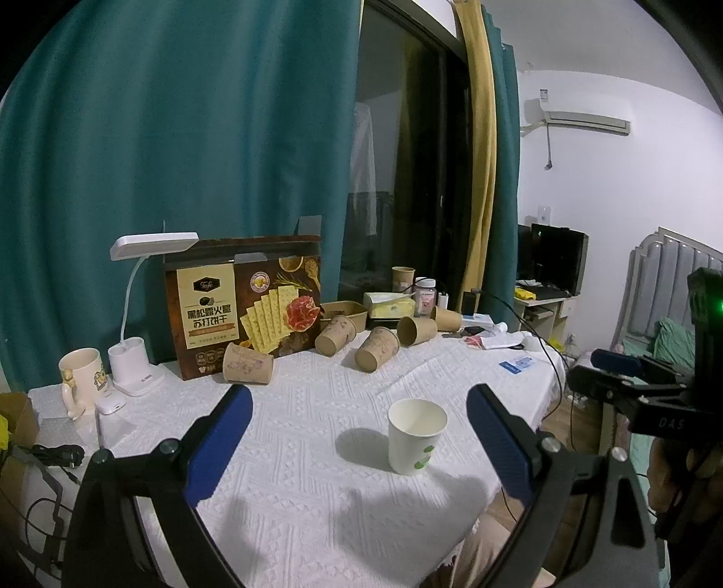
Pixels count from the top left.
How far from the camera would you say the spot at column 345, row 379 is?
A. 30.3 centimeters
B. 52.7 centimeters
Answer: B
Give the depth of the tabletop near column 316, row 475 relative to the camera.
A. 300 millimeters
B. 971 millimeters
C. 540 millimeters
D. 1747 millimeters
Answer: A
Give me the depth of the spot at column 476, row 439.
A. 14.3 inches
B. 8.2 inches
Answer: A
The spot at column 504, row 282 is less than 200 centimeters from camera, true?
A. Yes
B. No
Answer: A
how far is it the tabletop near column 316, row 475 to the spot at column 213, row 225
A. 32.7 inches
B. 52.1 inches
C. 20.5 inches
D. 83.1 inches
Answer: C
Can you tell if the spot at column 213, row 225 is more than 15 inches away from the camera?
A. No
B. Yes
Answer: B
